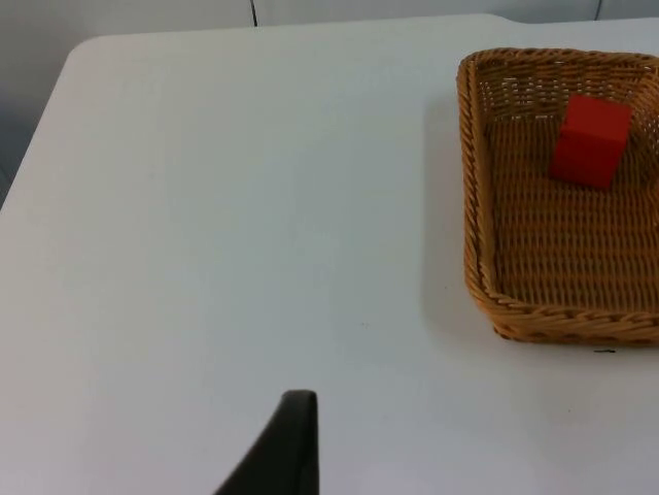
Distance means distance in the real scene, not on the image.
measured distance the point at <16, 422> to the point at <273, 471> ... 377 millimetres.
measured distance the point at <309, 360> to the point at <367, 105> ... 296 millimetres.
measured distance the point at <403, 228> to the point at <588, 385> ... 185 millimetres.
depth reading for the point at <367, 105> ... 634 millimetres.
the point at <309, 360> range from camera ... 449 millimetres.
